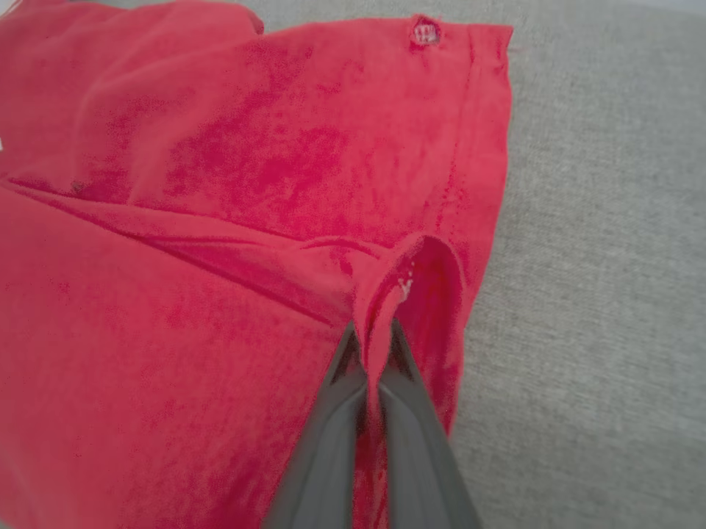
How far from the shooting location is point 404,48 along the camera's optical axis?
0.458 ft

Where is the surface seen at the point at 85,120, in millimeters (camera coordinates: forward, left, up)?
(138, 102, 55)

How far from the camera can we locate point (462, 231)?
11.4cm

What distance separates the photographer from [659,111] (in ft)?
0.47

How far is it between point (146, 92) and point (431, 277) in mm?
125

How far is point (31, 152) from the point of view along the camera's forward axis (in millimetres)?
149

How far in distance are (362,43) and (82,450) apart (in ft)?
0.53

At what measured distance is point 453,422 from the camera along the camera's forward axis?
0.336 feet

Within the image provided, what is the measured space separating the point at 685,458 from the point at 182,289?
0.15 meters

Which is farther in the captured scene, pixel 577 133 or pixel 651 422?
pixel 577 133

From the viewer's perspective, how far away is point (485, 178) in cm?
12.0

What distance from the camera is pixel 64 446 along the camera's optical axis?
0.333 feet

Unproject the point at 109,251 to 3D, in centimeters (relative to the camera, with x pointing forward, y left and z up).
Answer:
(12.2, 8.1, 0.4)

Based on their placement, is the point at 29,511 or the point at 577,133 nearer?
the point at 29,511

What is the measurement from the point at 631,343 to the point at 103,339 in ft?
0.53

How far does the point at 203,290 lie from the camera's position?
0.12 metres

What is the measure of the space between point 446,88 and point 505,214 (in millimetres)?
52

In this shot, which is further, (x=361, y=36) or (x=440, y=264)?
(x=361, y=36)

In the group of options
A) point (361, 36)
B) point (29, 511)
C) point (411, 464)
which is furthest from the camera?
point (361, 36)

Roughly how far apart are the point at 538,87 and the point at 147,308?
0.575 ft

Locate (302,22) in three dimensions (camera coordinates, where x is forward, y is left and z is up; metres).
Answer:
(0.189, 0.026, 0.127)

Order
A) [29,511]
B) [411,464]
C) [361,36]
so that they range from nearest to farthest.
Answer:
[411,464] < [29,511] < [361,36]

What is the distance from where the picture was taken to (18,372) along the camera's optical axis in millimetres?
112
